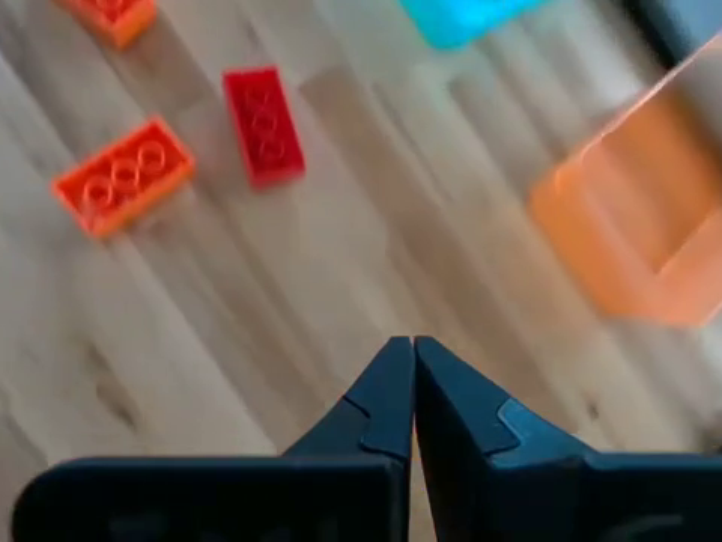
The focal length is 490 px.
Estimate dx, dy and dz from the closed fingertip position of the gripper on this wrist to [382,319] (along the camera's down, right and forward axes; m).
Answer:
(0.011, 0.001, 0.191)

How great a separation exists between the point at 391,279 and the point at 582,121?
198 mm

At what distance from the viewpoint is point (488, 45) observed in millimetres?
352

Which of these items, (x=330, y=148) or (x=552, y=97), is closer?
(x=330, y=148)

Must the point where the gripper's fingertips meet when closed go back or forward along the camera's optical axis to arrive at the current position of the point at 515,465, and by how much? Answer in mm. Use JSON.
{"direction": "back", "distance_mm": 54}

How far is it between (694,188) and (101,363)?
17.06 inches

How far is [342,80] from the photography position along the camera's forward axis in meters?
0.319

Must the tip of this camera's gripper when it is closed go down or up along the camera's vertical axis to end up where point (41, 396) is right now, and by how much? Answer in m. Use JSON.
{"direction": "down", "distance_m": 0.045}

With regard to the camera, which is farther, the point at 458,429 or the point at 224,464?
the point at 458,429

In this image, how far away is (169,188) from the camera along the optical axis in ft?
0.888

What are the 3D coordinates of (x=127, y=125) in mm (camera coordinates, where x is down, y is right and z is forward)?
(-83, -134, 281)

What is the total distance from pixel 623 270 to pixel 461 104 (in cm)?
15.4

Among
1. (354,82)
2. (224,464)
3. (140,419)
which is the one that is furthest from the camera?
(354,82)

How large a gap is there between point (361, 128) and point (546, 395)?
0.213 meters

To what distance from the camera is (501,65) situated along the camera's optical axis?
353mm

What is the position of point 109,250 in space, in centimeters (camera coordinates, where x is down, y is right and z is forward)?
(-1.1, -13.7, 26.8)

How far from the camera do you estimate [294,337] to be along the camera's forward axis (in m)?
0.285

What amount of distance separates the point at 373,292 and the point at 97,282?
155mm

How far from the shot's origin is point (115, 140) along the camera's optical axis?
278 mm

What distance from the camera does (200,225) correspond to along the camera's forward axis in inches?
11.11

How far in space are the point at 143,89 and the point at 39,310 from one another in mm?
137

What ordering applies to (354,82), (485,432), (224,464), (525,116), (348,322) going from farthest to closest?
(525,116) > (354,82) > (348,322) > (485,432) > (224,464)

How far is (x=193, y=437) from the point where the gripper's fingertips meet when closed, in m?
0.198

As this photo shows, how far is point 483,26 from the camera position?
1.002 feet

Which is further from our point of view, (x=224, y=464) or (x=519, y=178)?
(x=519, y=178)

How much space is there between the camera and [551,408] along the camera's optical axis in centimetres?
31.8

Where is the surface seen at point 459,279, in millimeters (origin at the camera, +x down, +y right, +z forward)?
(5, 64, 317)
